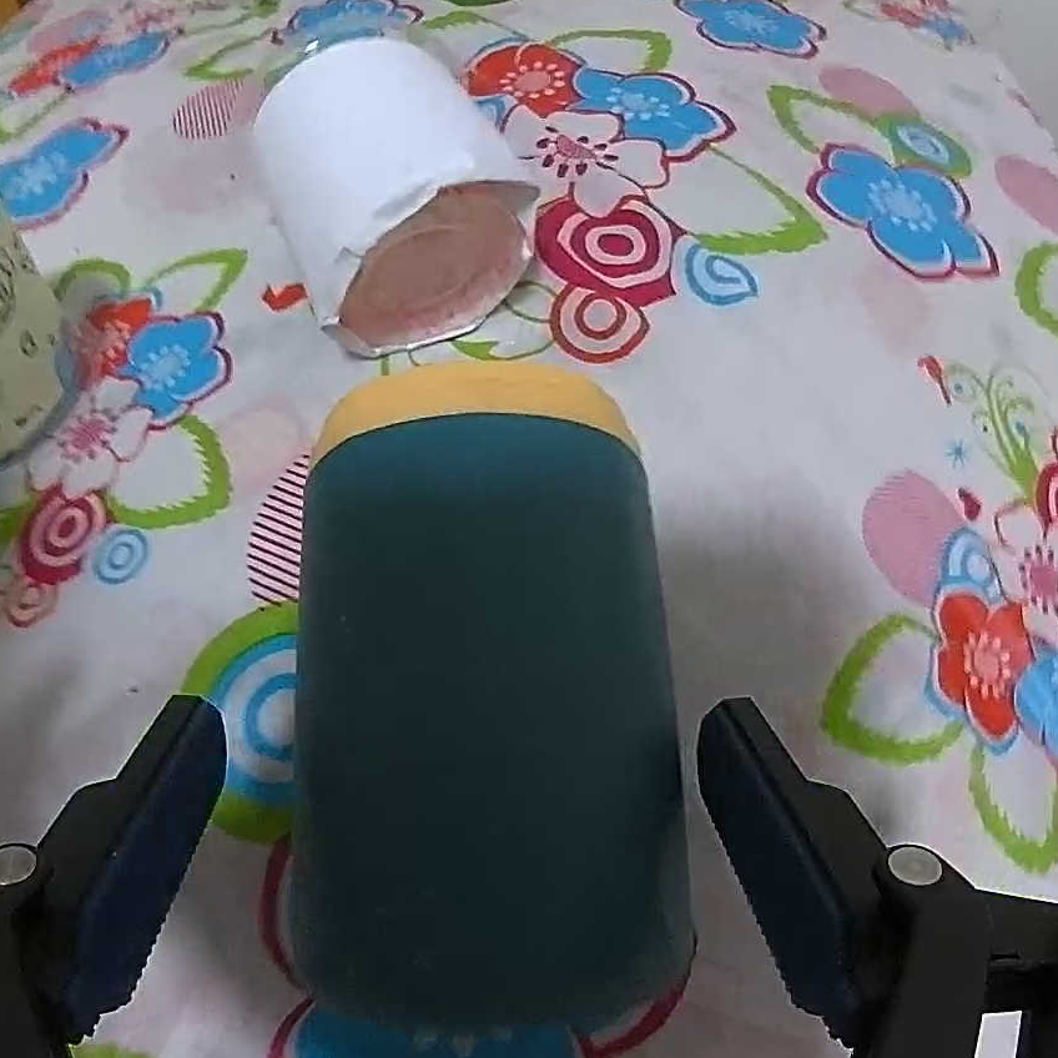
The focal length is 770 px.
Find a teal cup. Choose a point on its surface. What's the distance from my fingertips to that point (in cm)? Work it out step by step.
Where the fingertips would meet: at (467, 719), depth ≈ 12.9 cm
Teal cup: at (483, 706), depth ≈ 10.5 cm
Forward = object depth - fingertip depth = 10.5 - 12.9 = -2.4 cm
Right of the fingertips ≈ 0.2 cm
Down from the fingertips ≈ -0.9 cm
Distance = √(forward² + right² + down²) = √((-2.4)² + 0.2² + (-0.9)²) = 2.6 cm
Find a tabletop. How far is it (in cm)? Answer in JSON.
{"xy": [839, 432], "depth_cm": 19.1}
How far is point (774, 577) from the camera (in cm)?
17.1
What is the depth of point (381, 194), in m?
0.165
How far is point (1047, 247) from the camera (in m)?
0.236
